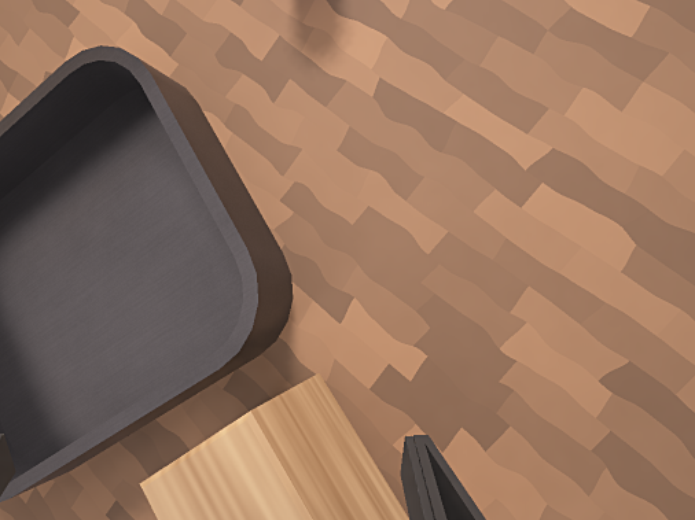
Is it a move to the right to line the TCP up with the tray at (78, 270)? -> Nope
aim check on the block at (285, 504), tolerance 1.5 in -> Yep
How far in front of the tool tip does the tray sit along the tool axis, ignoring sideways offset? A rough figure will do. -> Approximately 4 in
How far are the gripper fingertips from the spot at pixel (305, 419)? A rough figure will do. -> Approximately 2 in
